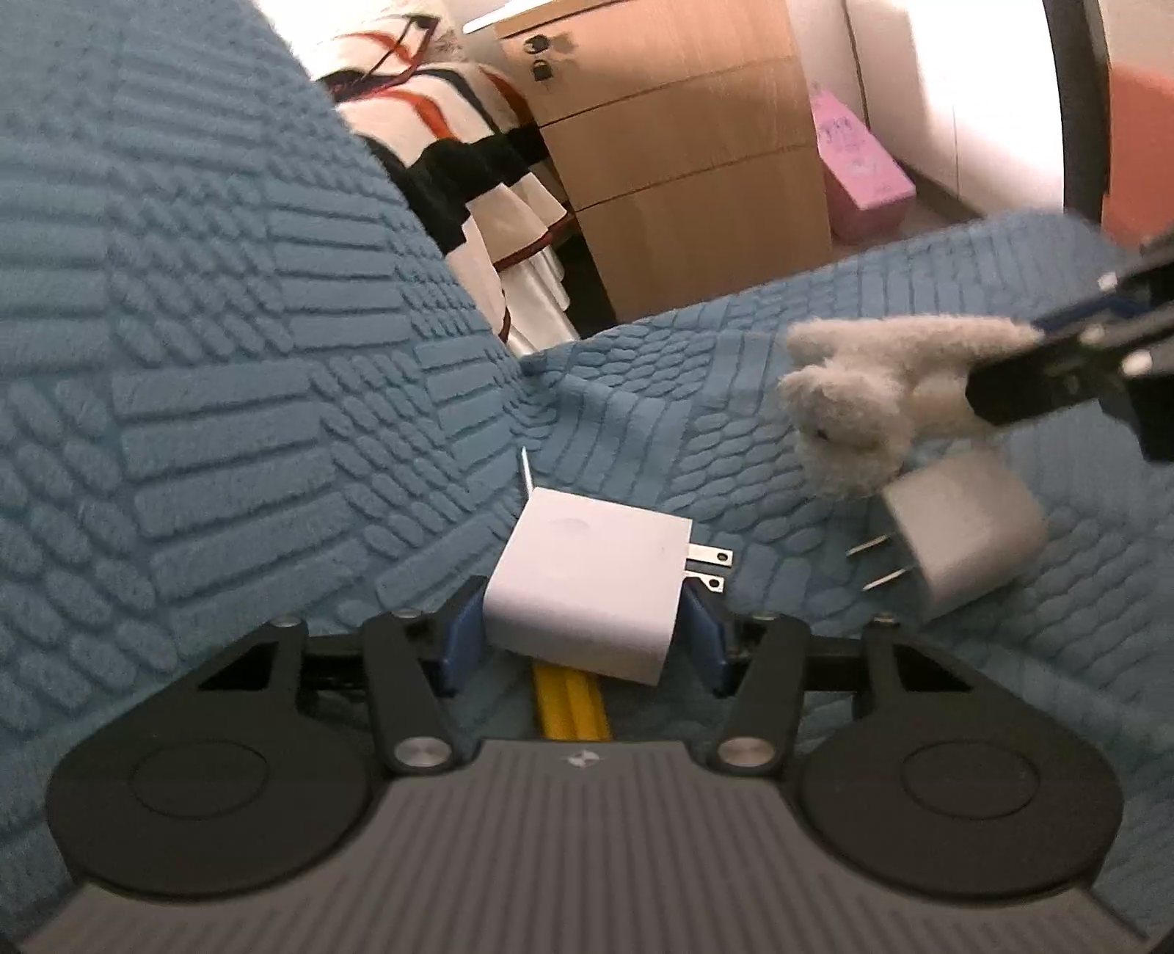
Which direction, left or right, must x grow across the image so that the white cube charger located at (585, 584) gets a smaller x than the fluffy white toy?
Right
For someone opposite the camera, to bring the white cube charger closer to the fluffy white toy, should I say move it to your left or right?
Left
